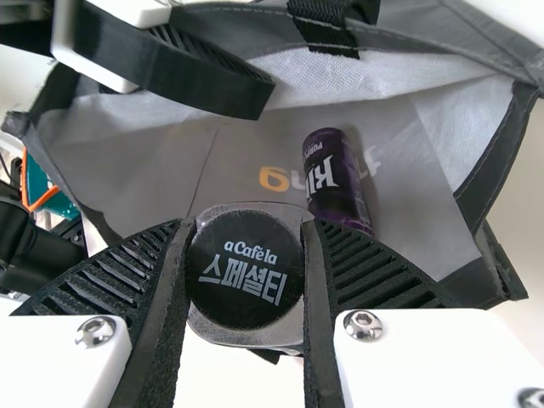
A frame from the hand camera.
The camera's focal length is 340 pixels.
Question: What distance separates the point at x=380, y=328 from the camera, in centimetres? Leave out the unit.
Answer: 6.3

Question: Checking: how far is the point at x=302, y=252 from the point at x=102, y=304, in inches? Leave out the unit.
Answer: 2.1

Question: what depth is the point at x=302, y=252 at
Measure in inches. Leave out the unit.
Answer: 3.9

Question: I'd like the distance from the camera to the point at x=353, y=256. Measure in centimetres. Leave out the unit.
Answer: 9.5

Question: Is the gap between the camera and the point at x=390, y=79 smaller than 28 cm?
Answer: Yes

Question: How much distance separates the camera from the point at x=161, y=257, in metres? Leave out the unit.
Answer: 0.095

